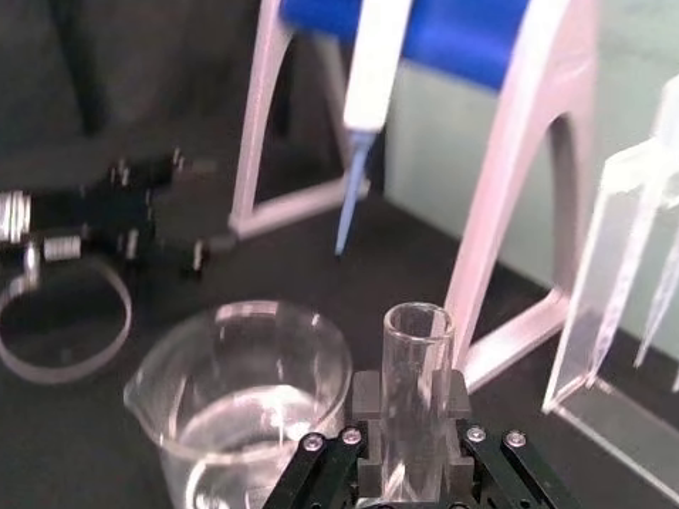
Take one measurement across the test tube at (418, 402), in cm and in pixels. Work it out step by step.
Actual size ≈ 1.7 cm
Edge pixels: (381, 401), (446, 403)
Apparent size = √((446 − 381)² + (403 − 401)²) = 65 px
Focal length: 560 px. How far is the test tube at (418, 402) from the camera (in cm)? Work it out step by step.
Distance = focal length × actual size ÷ apparent size = 560 × 1.7 ÷ 65 = 14.6 cm
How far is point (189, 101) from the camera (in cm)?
83.3
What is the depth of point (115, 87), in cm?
76.8
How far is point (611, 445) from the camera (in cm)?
35.6
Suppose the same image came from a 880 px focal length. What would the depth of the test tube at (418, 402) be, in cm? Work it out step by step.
Distance = focal length × actual size ÷ apparent size = 880 × 1.7 ÷ 65 = 23.0 cm
